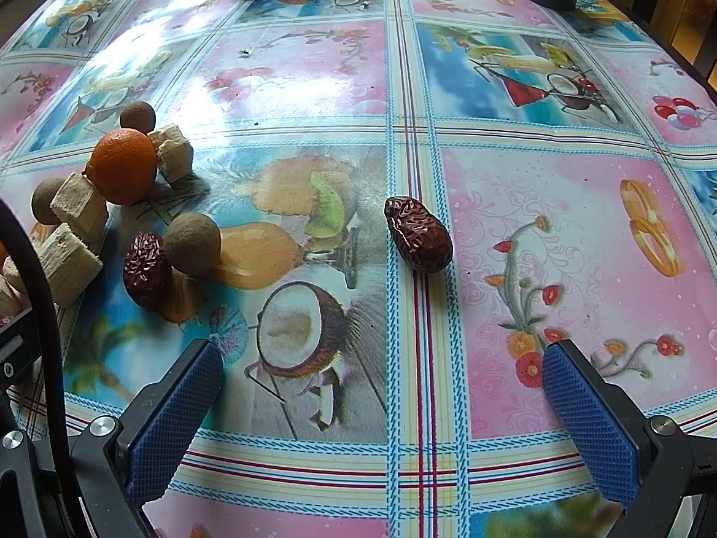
If one person said the lone red date is left of the longan and another said the longan is left of the lone red date, which claim would be wrong, the second claim or the first claim? Answer: the first claim
When passing the longan over to the lone red date, does the object travel rightward in the photo? Answer: yes
